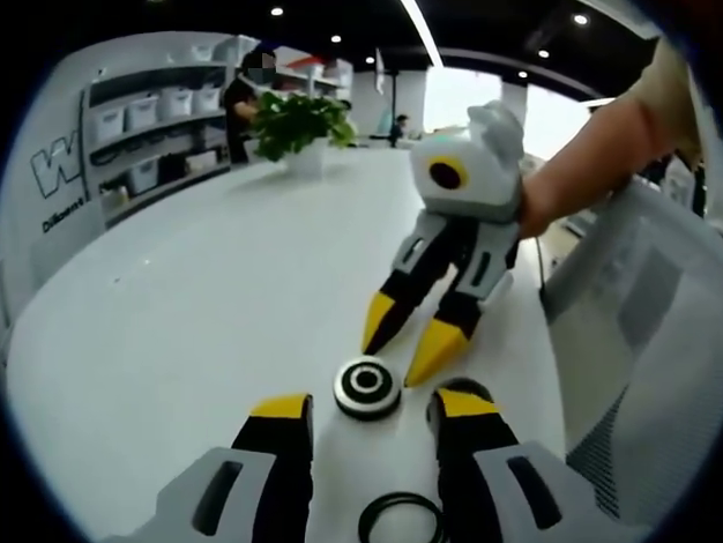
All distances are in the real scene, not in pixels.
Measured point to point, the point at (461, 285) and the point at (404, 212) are 31.7 centimetres apart.
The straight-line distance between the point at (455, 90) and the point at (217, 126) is 429.3 centimetres.
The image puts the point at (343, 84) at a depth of 338.3 centimetres.
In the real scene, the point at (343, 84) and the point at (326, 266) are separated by 450.9 centimetres, point to point.
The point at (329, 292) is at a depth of 24.2 centimetres.
